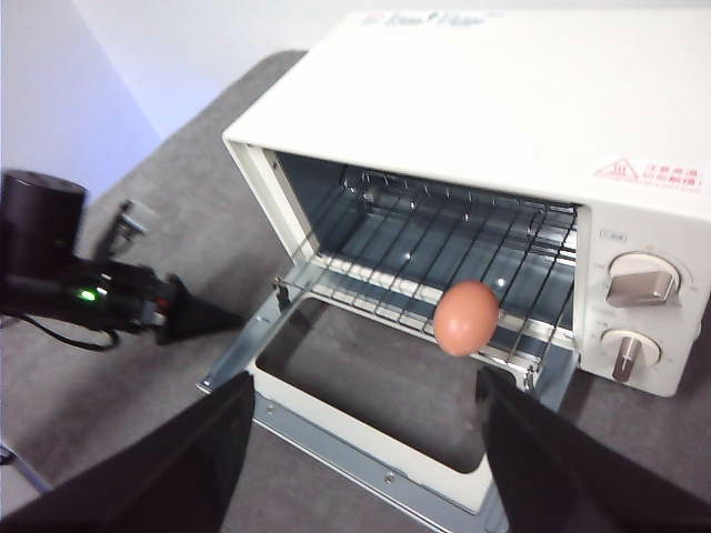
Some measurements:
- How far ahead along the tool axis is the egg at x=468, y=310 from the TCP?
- roughly 231 mm
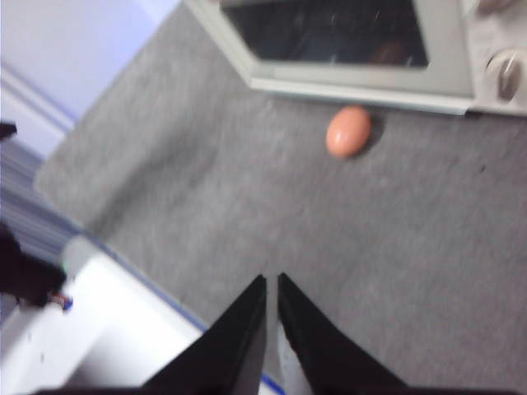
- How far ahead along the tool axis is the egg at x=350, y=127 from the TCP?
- roughly 282 mm
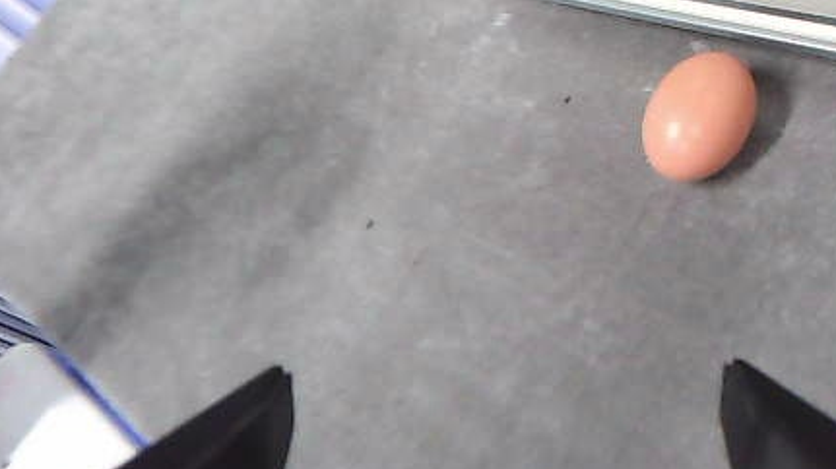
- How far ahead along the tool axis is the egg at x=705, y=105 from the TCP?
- roughly 237 mm
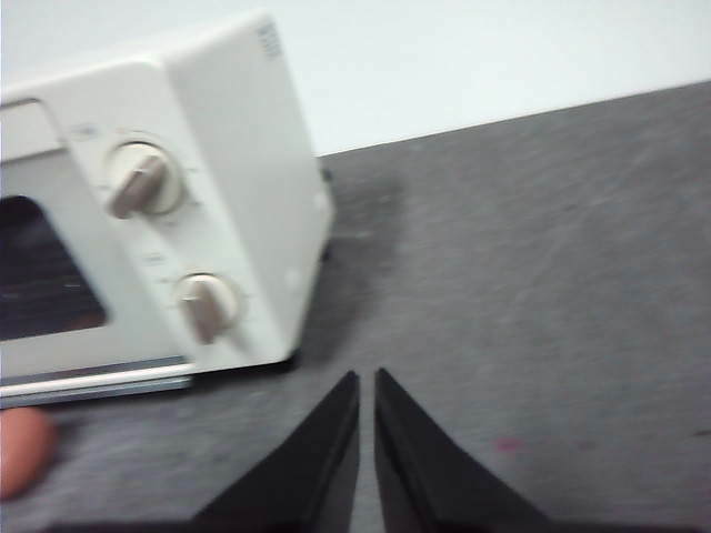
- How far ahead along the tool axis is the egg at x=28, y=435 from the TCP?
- roughly 137 mm
